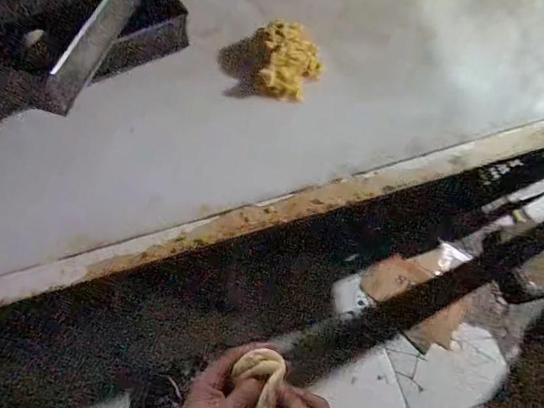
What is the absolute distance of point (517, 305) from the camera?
4.532 feet

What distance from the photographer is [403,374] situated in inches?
50.06

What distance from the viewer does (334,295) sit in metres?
1.350

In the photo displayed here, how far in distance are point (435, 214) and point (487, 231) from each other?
0.694 feet

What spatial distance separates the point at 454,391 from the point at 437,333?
0.182m

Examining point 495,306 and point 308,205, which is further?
point 495,306

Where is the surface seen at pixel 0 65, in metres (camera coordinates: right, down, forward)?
(-0.379, -0.194, 0.534)

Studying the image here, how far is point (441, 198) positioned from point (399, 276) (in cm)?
32.4

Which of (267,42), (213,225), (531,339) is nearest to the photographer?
(213,225)

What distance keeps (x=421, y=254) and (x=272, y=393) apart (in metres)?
1.233

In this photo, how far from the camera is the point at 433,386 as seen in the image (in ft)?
4.115

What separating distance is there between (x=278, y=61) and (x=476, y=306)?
1.186 metres

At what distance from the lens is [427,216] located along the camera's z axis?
1.428m

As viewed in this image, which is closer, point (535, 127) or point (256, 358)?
point (256, 358)

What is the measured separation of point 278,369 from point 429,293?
1.205 meters

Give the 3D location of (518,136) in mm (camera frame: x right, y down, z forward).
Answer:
(401, -110, 621)

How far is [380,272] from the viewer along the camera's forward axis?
1405 mm

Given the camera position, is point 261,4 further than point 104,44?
Yes

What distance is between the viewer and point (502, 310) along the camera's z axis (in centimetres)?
135.4

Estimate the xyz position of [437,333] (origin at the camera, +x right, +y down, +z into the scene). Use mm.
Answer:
(572, 450, 1326)

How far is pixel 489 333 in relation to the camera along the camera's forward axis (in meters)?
1.323

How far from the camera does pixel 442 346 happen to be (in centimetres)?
130.5

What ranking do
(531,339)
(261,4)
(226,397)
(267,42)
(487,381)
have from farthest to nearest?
(531,339) → (487,381) → (261,4) → (267,42) → (226,397)
